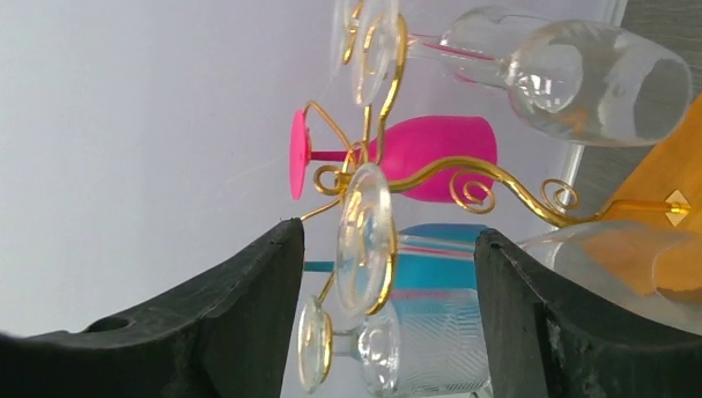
The spot at pixel (184, 119) has a depth from the camera of 55 cm.
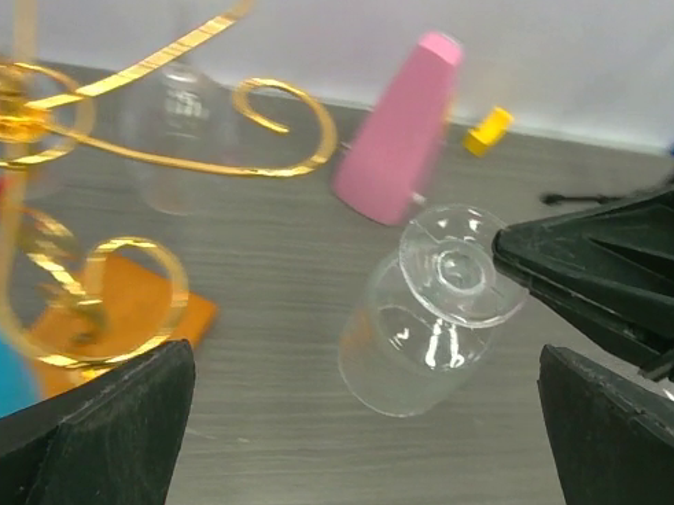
The spot at pixel (420, 354) has a depth from the camera of 25 cm.
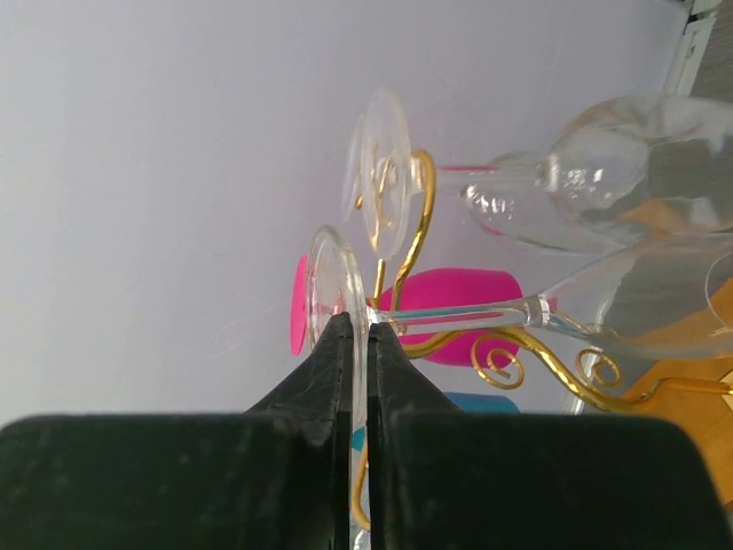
The spot at pixel (86, 432) has a depth from the camera of 3 cm.
